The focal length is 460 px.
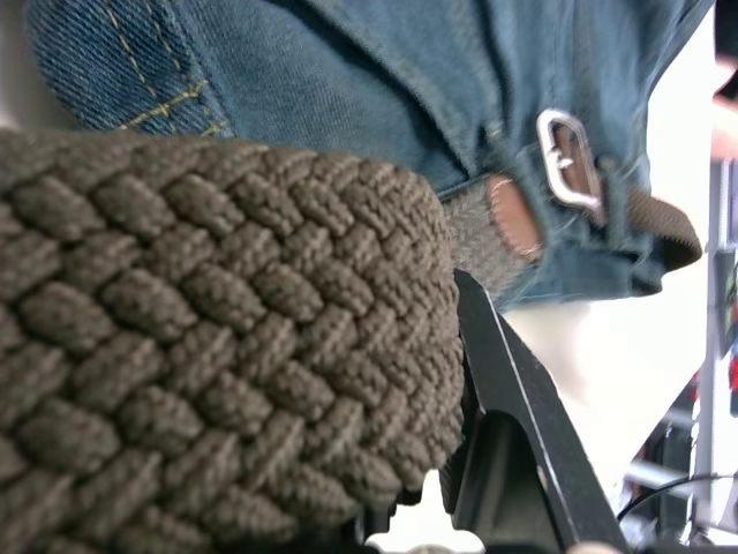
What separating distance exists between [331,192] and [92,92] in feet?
0.20

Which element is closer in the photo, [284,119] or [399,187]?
[399,187]

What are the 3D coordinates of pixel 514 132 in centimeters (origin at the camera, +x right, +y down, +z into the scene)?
(5.6, -5.4, 17.2)

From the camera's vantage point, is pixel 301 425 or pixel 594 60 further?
pixel 594 60

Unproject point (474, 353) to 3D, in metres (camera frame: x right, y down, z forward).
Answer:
(0.015, 0.011, 0.066)

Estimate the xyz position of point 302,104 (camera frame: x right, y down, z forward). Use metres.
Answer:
(-0.016, -0.042, 0.111)

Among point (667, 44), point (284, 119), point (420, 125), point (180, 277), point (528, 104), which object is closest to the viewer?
point (180, 277)

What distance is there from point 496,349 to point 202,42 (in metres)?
0.08

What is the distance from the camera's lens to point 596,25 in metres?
0.24

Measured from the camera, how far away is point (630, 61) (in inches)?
11.45

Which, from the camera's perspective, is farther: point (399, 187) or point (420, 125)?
point (420, 125)

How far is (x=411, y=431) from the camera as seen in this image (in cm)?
5.4

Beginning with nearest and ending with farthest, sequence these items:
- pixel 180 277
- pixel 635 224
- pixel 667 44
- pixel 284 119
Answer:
pixel 180 277, pixel 284 119, pixel 635 224, pixel 667 44

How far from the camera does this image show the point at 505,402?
0.198ft

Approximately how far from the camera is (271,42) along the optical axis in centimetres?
10.2

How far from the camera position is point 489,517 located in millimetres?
64

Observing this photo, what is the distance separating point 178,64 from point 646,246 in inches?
8.89

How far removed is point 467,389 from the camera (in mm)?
63

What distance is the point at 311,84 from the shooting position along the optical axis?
111mm

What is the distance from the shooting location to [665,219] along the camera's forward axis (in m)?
0.23

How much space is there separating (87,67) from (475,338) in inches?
3.30

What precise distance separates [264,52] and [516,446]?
94 mm
